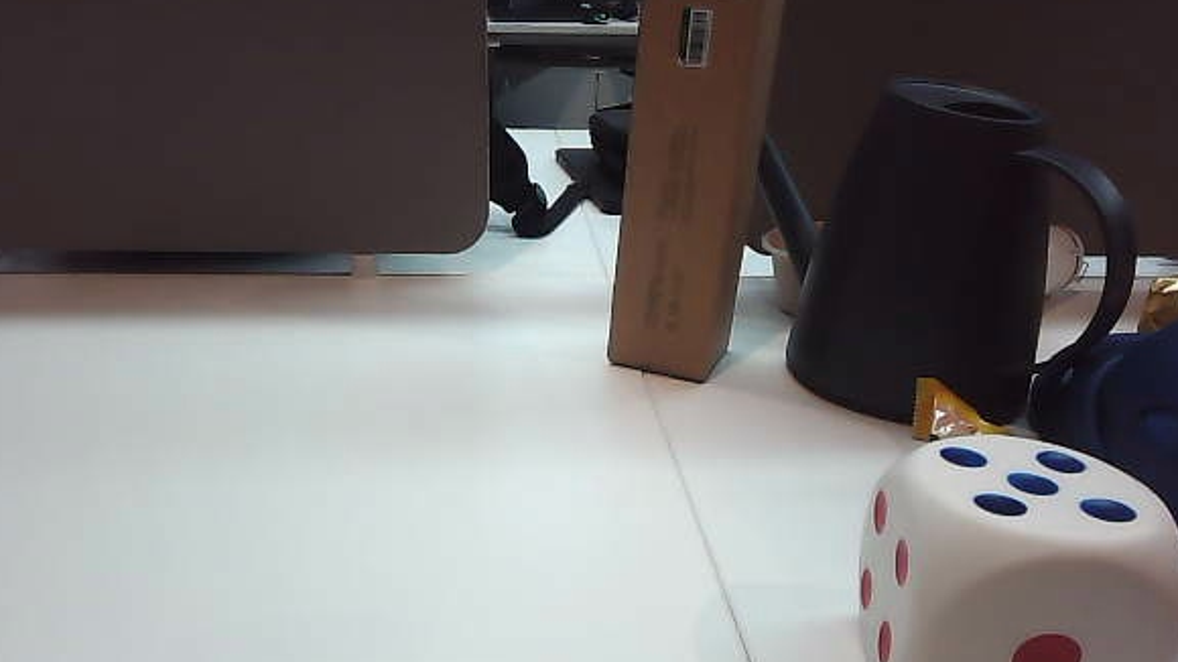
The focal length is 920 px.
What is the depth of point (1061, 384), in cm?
50.1
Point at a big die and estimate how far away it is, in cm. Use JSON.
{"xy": [1022, 581], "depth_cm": 28.2}
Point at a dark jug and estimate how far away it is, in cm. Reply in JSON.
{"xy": [925, 267], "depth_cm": 50.5}
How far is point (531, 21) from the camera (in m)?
3.456
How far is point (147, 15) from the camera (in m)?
0.632
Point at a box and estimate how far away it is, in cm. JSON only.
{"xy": [707, 43], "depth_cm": 50.1}
